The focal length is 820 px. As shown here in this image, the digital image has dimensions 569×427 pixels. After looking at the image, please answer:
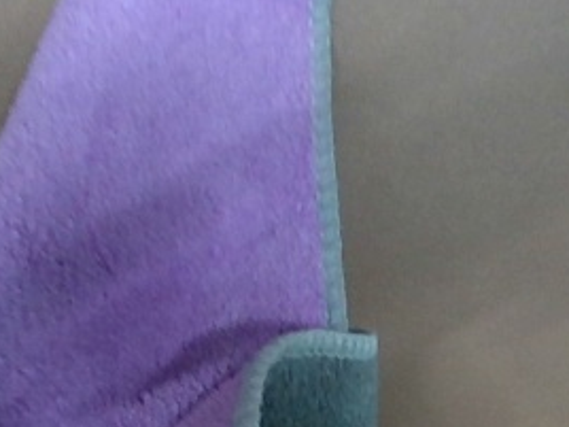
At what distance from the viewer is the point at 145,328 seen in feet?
0.609

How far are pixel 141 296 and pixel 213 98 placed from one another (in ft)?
0.155

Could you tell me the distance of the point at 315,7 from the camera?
0.588 feet

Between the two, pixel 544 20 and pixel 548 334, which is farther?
pixel 548 334

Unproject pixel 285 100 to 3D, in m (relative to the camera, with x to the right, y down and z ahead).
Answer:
(0.000, -0.025, 0.181)

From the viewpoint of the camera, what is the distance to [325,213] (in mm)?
187

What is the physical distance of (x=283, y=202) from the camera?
0.185 meters

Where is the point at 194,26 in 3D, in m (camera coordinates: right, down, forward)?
(-0.019, -0.040, 0.174)

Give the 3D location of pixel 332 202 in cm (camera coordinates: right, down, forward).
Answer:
(1.0, -0.2, 18.8)

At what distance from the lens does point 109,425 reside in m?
0.186

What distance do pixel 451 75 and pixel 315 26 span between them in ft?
0.116

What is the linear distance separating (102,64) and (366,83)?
0.060 metres

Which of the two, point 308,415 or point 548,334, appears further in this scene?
point 548,334

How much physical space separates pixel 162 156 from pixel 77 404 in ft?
0.197

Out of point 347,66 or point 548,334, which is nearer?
point 347,66

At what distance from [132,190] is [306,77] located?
45 millimetres

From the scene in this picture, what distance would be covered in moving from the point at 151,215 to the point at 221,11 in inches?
1.85

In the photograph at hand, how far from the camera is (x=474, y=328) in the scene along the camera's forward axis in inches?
8.39

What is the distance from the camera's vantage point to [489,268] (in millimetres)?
209

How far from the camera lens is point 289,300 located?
0.614 ft

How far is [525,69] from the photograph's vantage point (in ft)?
0.640
